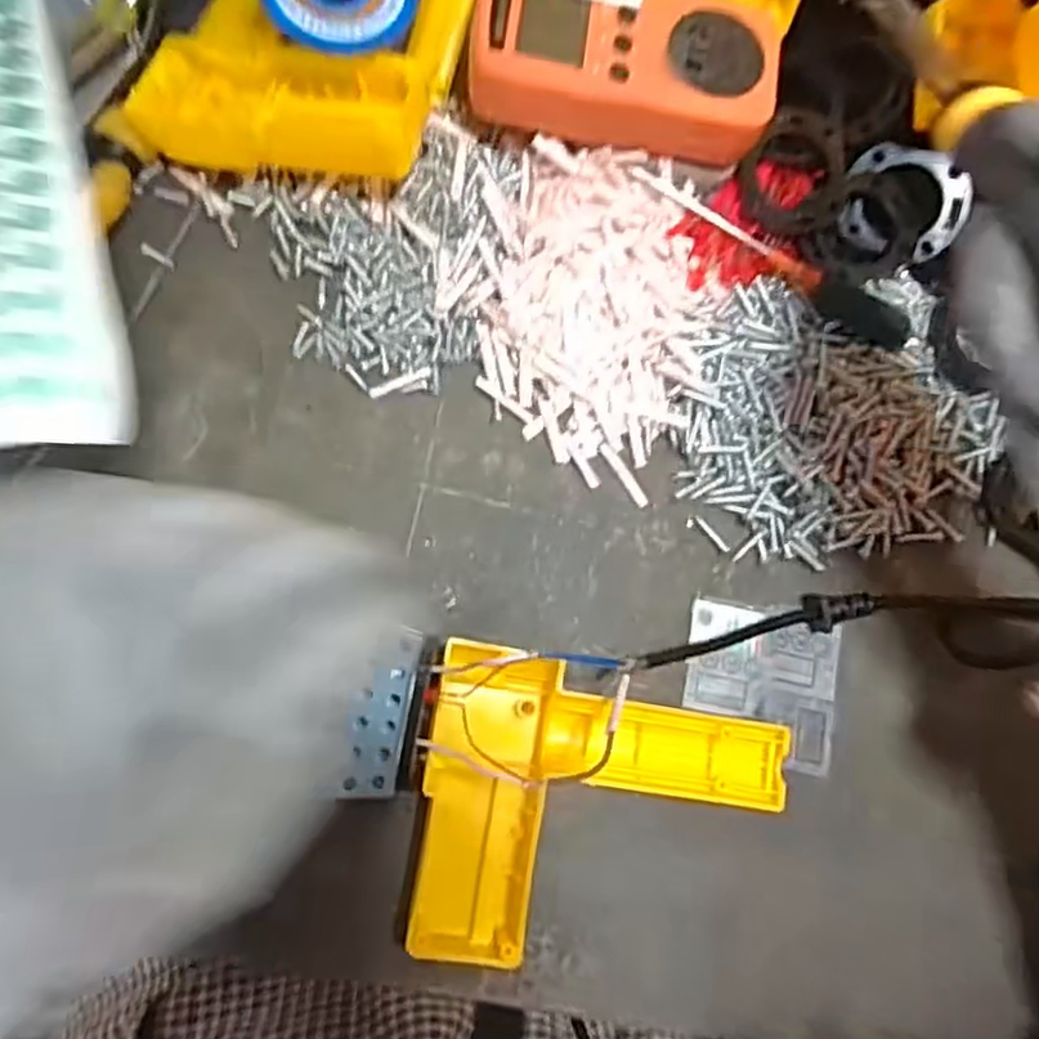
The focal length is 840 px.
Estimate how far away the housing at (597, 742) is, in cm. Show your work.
Edges: (421, 803), (786, 803)
Real size ≈ 14.8 cm
Apparent size = 786 - 421 = 365 px
Depth = focal length × real size / apparent size = 840 × 14.8 / 365 = 34.1 cm
